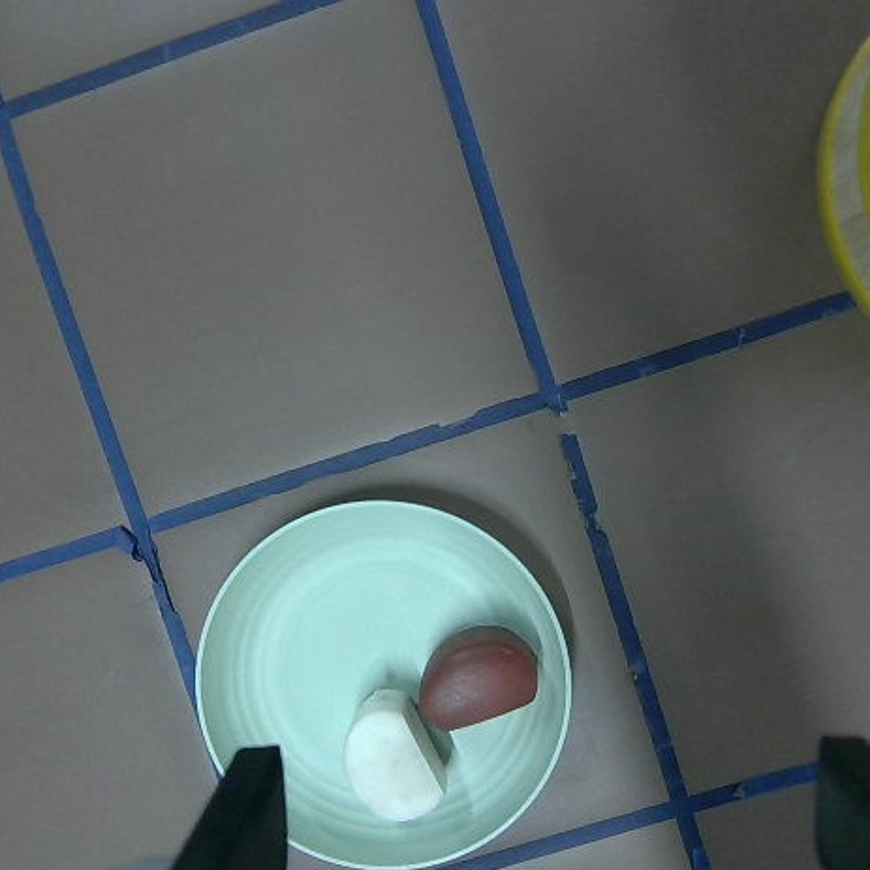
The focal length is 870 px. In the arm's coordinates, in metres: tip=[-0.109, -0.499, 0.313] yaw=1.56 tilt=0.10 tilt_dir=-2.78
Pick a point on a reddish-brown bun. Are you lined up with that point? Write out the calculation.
Reddish-brown bun: pixel (481, 679)
Spot straight below the gripper: (525, 546)
Offset right in the picture ≈ -0.024 m
Offset up in the picture ≈ -0.063 m
Picture right, in the arm's axes = (cos(yaw), sin(yaw)) = (cos(1.56), sin(1.56)) = (0.011, 1.000)
Picture up, in the arm's axes = (-sin(yaw), cos(yaw)) = (-1.000, 0.011)
Move = offset right × picture right + offset up × picture up = -0.024 × (0.011, 1.000) + (-0.063) × (-1.000, 0.011) = (0.063, -0.025) m
Goal = tip + move = (-0.109, -0.499) + (0.063, -0.025) = (-0.046, -0.524) m
Distance to move = √(0.063² + (-0.025)²) = 0.068 m
Lined up (within 0.02 m)? 0.068 ≥ 0.02, so no
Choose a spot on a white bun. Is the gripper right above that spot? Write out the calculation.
White bun: pixel (399, 758)
Spot straight below the gripper: (525, 546)
Offset right in the picture ≈ -0.068 m
Offset up in the picture ≈ -0.105 m
Picture right, in the arm's axes = (cos(yaw), sin(yaw)) = (cos(1.56), sin(1.56)) = (0.011, 1.000)
Picture up, in the arm's axes = (-sin(yaw), cos(yaw)) = (-1.000, 0.011)
Move = offset right × picture right + offset up × picture up = -0.068 × (0.011, 1.000) + (-0.105) × (-1.000, 0.011) = (0.104, -0.069) m
Goal = tip + move = (-0.109, -0.499) + (0.104, -0.069) = (-0.005, -0.568) m
Distance to move = √(0.104² + (-0.069)²) = 0.125 m
Lined up (within 0.02 m)? 0.125 ≥ 0.02, so no
